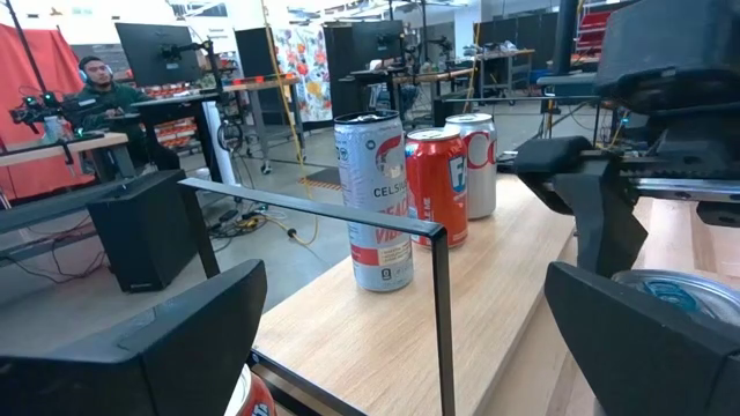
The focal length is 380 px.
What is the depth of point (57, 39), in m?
3.319
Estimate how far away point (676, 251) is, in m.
0.421
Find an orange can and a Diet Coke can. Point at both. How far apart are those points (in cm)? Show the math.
Orange can: pixel (435, 146), depth: about 37.7 cm
Diet Coke can: pixel (471, 125), depth: about 43.6 cm
Gap across the image: about 6.2 cm
Depth gap = 43.6 - 37.7 = 5.9 cm
Straight-line distance = sqrt(gap across the image^2 + depth gap^2) = sqrt(6.2^2 + 5.9^2) = 8.6 cm
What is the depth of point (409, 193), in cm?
40.2
